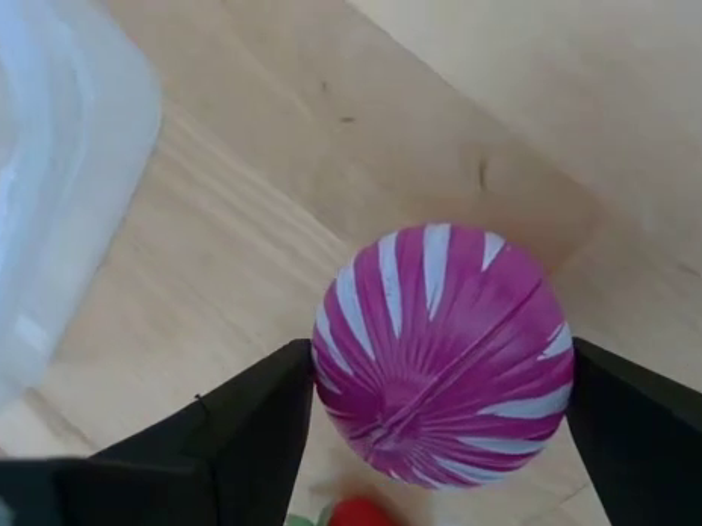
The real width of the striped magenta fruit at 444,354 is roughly 5 centimeters.
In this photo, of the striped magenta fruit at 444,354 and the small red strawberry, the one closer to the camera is the striped magenta fruit.
